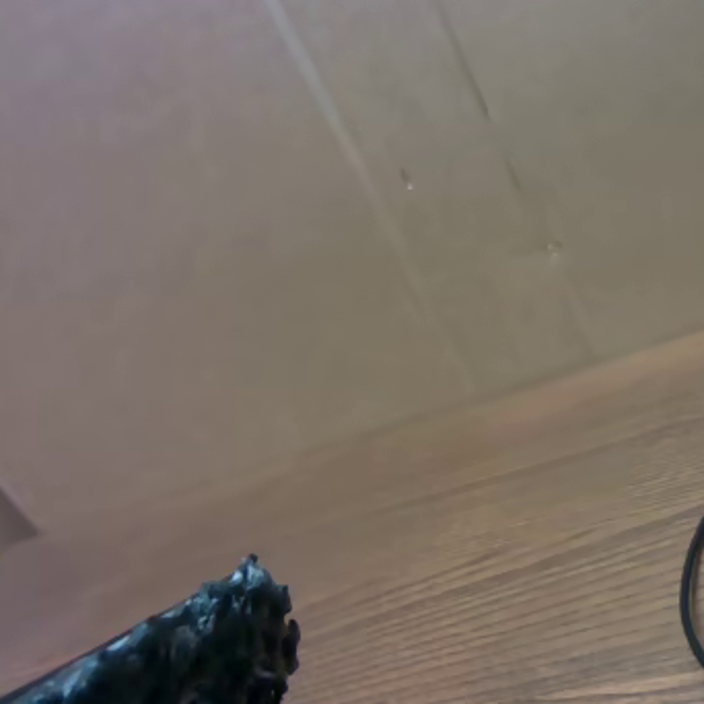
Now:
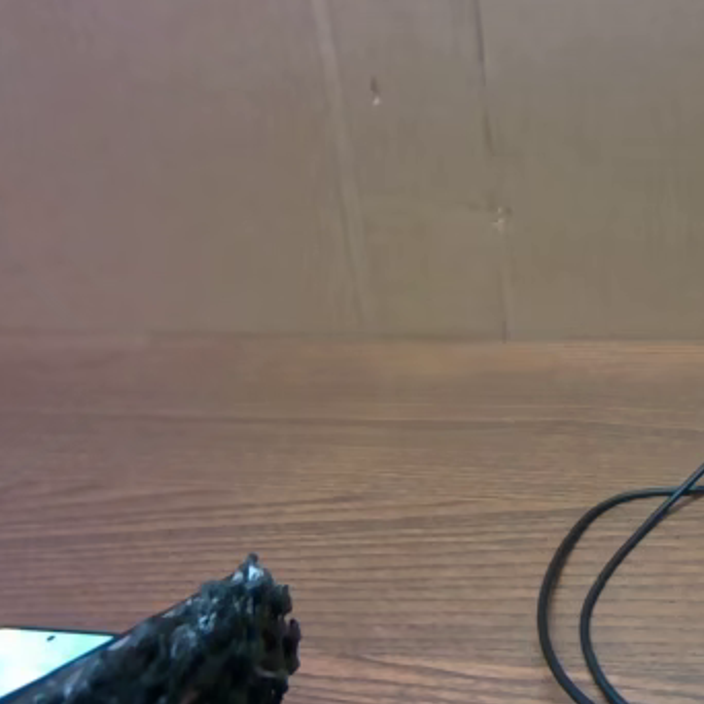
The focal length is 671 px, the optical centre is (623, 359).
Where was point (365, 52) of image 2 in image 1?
[386, 147]
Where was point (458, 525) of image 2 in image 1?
[591, 553]
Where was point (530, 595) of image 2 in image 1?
[673, 603]
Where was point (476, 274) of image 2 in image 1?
[548, 312]
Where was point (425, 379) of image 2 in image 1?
[531, 424]
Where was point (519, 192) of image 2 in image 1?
[561, 222]
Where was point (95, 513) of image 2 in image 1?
hidden
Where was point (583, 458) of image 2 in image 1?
[693, 454]
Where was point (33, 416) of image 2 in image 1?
[223, 555]
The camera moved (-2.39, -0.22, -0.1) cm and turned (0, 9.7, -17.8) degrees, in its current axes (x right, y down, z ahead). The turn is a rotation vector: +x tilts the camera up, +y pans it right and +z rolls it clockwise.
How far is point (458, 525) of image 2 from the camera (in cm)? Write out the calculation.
Same point in image 1: (591, 553)
Lens distortion: small
With the camera's turn undone = (591, 553) rotated by (0, -9.7, 17.8) degrees = (417, 521)
Parallax in x = 417 - 458 = -41 px
Pixels from centre = 417 - 623 = -206 px
Depth = (focal length * move right - pixels from centre * move ahead) / parallax = (671 * (-2.39) - (-206) * (-0.1)) / (-41) = (-1603.69 - 20.6) / (-41) = -1624.29 / (-41) = 39.6 cm
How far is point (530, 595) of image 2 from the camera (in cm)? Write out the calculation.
Same point in image 1: (673, 603)
Lens distortion: small
With the camera's turn undone = (673, 603) rotated by (0, -9.7, 17.8) degrees = (483, 592)
Parallax in x = 483 - 530 = -47 px
Pixels from centre = 483 - 623 = -140 px
Depth = (focal length * move right - pixels from centre * move ahead) / parallax = (671 * (-2.39) - (-140) * (-0.1)) / (-47) = (-1603.69 - 14) / (-47) = -1617.69 / (-47) = 34.4 cm
